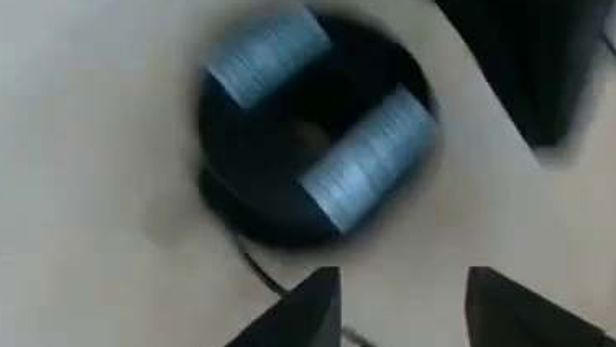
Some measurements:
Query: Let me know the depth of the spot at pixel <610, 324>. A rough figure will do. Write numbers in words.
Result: One hundred sixty-two millimetres.
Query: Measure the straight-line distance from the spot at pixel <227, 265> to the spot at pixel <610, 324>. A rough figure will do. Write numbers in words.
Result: One hundred twenty-four millimetres.
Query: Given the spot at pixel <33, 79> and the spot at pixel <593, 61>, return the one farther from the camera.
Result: The spot at pixel <33, 79>.
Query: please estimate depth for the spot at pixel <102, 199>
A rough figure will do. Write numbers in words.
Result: One hundred sixty-six millimetres.
